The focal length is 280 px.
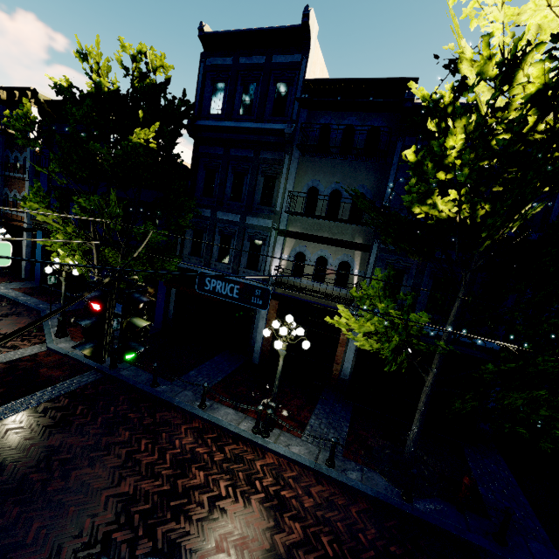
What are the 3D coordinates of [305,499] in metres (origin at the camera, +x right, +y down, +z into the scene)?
(0.62, 5.31, 6.75)

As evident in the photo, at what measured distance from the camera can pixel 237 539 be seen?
18.4 feet

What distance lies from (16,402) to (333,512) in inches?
362

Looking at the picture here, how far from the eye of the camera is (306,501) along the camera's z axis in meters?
6.69

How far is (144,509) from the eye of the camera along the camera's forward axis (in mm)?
5840

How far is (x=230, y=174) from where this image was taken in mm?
13469

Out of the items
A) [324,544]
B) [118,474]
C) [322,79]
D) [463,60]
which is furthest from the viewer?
[322,79]

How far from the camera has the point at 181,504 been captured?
20.0 ft

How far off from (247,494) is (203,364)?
19.8 feet

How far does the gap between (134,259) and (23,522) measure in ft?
26.3

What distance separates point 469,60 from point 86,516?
10954mm

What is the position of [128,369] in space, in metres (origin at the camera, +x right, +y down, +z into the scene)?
(-5.66, 3.39, 10.49)

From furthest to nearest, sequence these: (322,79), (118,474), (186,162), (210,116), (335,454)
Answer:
1. (186,162)
2. (210,116)
3. (322,79)
4. (335,454)
5. (118,474)

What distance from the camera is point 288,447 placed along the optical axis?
8109 millimetres

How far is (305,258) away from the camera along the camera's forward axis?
12.4 metres

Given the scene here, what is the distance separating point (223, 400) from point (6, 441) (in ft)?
18.2

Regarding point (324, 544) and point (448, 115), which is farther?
point (448, 115)

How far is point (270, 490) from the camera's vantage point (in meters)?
6.81

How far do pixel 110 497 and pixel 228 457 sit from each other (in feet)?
8.99

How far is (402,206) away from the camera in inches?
412

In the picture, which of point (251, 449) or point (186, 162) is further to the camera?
point (186, 162)

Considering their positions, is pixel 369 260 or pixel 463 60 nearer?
pixel 463 60

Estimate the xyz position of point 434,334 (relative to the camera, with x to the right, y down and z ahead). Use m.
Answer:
(5.61, 1.98, 10.12)
